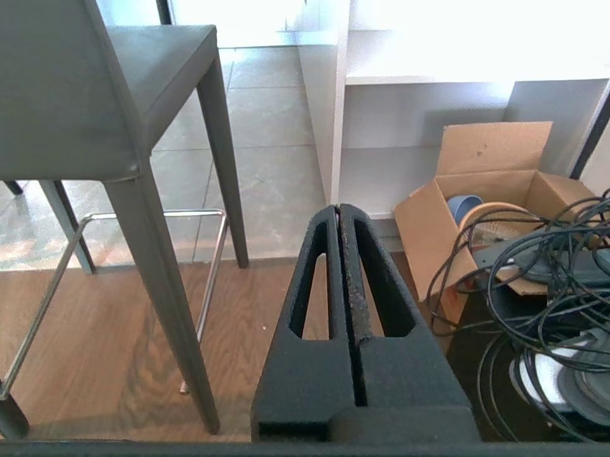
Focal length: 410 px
Input: Is the point at column 456, row 268 or the cardboard box at column 481, row 190 the nearer one?
(A) the point at column 456, row 268
(B) the cardboard box at column 481, row 190
Output: (A)
Input: Tell me the distance between the camera and the point at column 365, row 164.
(A) 1.187m
(B) 0.544m
Output: (A)
Input: Check whether the distance from the camera to the point at column 293, row 228 exceeds 2m.
(A) Yes
(B) No
Output: (B)
Input: At what distance from the camera does the point at column 435, row 21 appear?
(A) 0.513m
(B) 0.726m
(C) 1.028m
Output: (C)
